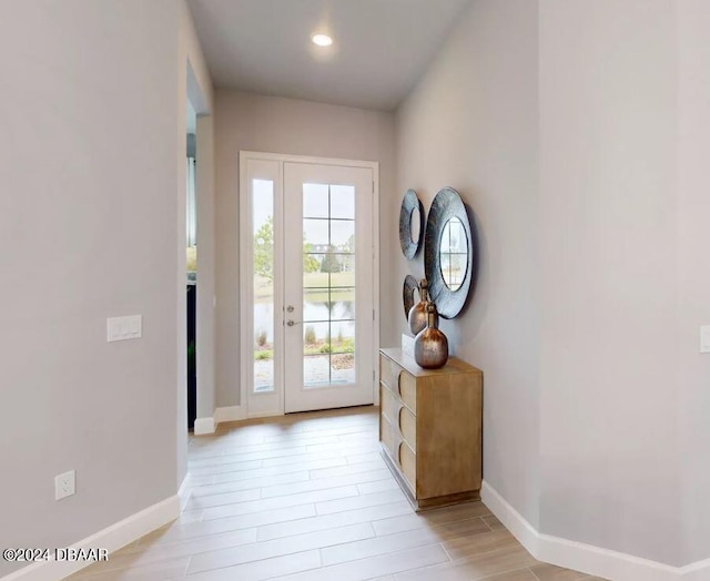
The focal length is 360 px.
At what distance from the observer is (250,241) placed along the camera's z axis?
3.41 meters

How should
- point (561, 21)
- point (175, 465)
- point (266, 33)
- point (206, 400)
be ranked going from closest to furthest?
point (561, 21)
point (175, 465)
point (266, 33)
point (206, 400)

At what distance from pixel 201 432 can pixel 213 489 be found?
0.92 meters

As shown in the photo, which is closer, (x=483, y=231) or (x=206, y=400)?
(x=483, y=231)

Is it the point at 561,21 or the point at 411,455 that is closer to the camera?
the point at 561,21

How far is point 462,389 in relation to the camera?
2143mm

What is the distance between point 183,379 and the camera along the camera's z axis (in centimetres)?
221

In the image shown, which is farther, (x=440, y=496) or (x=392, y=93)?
(x=392, y=93)

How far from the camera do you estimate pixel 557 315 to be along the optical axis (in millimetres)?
1691

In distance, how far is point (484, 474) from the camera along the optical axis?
2.17 meters

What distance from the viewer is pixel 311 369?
11.8 ft

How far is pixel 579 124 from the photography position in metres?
1.65

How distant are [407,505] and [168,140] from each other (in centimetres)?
250

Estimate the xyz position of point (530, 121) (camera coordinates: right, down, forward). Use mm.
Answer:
(861, -829, 1777)

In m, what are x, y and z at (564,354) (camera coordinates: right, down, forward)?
(0.97, 0.30, 1.69)

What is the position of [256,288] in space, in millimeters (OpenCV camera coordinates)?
(-934, -16, 3451)

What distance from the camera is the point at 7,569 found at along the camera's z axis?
1.44 m

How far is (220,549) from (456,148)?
2742mm

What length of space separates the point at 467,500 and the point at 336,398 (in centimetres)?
174

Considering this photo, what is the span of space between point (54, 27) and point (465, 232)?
2.25 m

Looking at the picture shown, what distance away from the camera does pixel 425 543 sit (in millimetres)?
1818

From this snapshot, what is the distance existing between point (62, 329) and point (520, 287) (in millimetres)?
2168

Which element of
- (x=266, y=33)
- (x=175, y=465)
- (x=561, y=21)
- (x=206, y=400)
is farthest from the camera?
(x=206, y=400)
